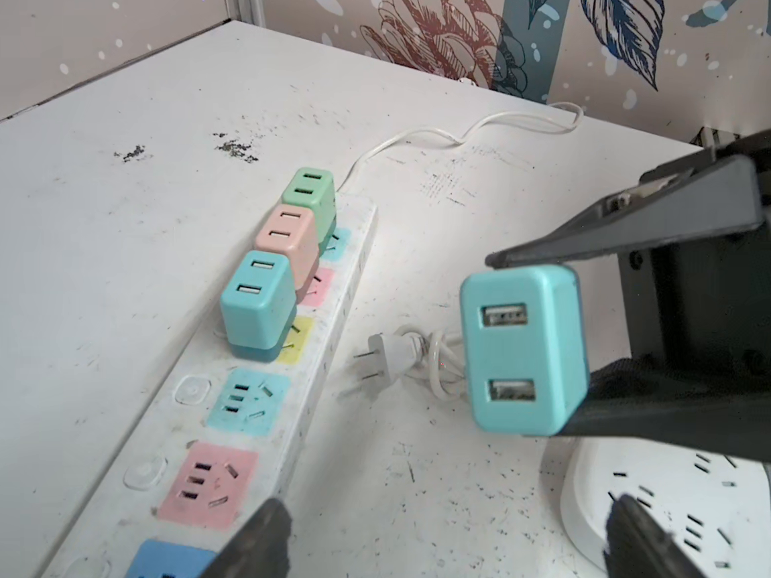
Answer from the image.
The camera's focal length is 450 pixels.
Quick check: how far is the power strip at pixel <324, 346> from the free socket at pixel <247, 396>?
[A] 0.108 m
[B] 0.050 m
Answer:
[B]
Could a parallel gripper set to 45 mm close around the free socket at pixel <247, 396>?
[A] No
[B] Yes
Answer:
[B]
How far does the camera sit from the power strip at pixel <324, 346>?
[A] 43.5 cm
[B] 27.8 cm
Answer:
[B]
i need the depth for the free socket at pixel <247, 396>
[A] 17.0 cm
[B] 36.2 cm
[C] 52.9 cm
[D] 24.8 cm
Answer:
[D]
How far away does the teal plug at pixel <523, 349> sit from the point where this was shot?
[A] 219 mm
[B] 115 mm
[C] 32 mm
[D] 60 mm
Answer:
[B]
